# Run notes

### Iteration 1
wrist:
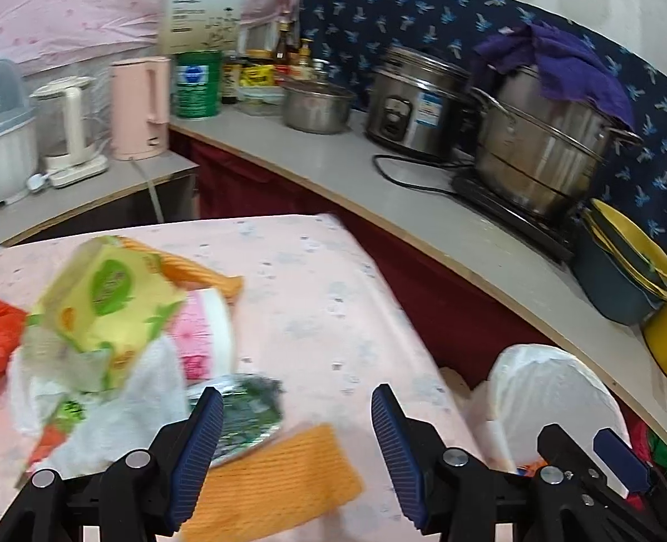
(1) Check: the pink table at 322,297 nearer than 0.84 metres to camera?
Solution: Yes

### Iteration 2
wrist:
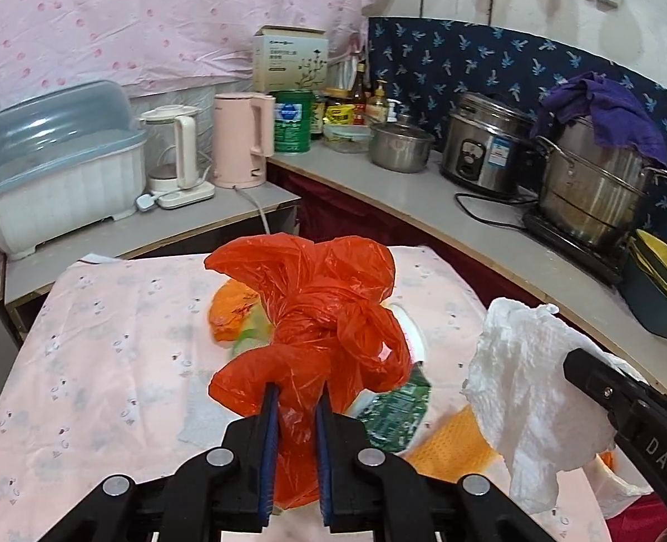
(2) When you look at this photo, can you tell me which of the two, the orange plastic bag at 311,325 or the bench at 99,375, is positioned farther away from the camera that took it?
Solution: bench
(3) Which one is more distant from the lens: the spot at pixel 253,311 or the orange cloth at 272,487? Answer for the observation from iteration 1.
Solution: spot at pixel 253,311
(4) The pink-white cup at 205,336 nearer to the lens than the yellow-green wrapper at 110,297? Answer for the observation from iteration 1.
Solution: No
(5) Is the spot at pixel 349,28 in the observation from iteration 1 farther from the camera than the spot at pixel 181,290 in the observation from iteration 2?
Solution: Yes
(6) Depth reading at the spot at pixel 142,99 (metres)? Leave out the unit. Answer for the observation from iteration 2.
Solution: 0.726
